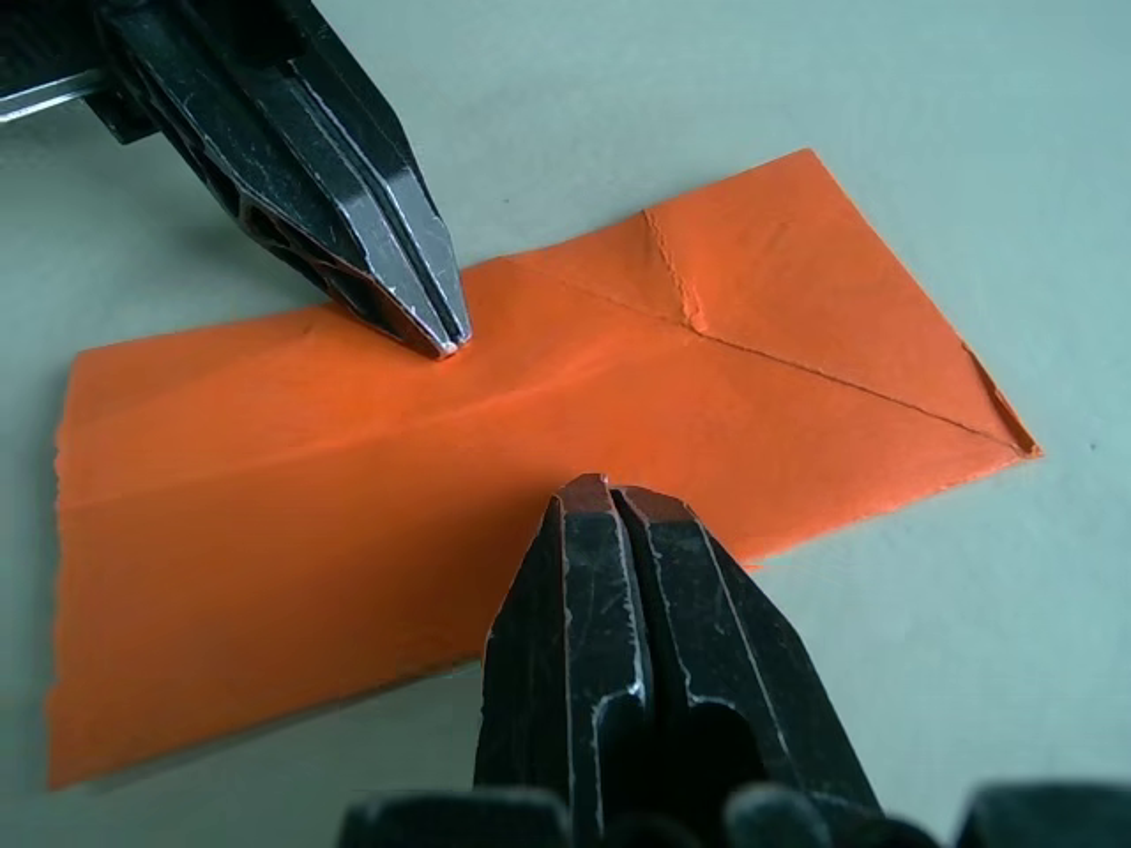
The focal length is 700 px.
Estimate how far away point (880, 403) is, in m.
0.111
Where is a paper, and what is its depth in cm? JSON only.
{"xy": [301, 504], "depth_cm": 10.7}
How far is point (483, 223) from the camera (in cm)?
14.3
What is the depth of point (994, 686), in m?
0.095
